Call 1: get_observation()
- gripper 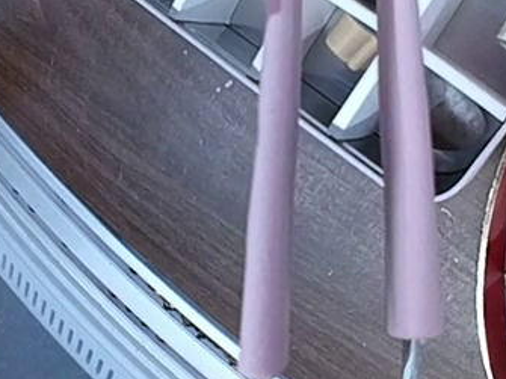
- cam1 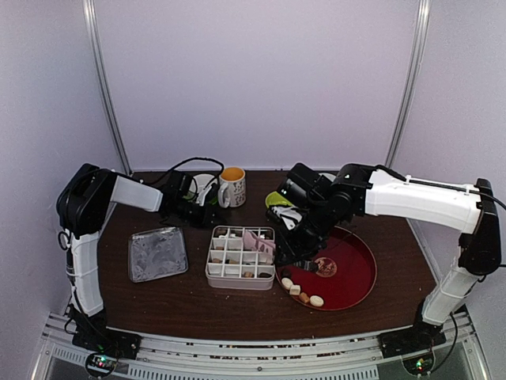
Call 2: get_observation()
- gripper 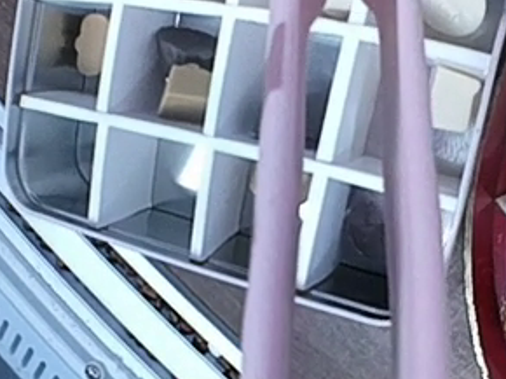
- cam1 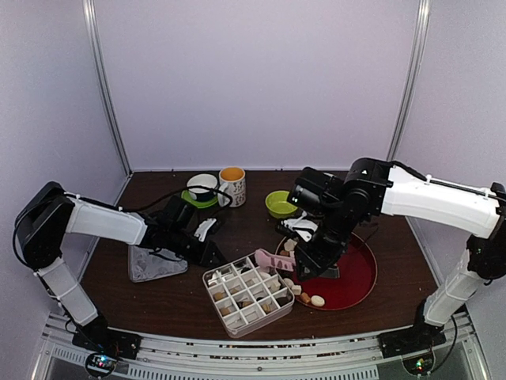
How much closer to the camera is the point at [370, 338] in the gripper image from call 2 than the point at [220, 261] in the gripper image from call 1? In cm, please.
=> 3.9 centimetres
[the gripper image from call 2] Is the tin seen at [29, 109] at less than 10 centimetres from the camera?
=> Nope
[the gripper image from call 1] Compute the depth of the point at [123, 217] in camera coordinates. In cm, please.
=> 31.8 centimetres
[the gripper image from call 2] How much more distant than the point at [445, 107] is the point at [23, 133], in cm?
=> 5.8 centimetres
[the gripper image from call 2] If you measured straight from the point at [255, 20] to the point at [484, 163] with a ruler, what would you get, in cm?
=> 9.2 centimetres
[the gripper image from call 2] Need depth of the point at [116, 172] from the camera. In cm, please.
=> 23.3 centimetres
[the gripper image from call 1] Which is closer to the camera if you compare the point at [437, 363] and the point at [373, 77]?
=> The point at [373, 77]
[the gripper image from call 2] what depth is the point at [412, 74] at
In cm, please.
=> 8.2 centimetres
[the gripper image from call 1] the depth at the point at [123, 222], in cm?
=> 31.8 centimetres
